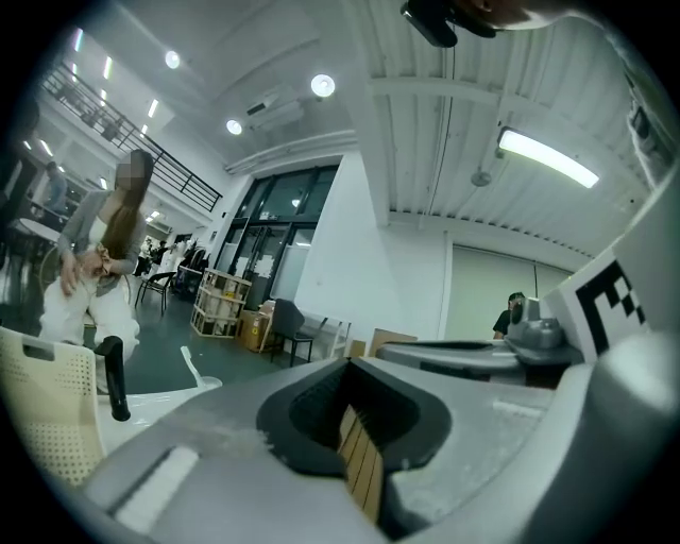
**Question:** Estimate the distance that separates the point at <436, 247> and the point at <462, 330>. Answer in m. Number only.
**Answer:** 1.34

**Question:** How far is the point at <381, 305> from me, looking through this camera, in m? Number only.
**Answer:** 2.30

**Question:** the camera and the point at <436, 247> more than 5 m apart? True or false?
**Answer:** false

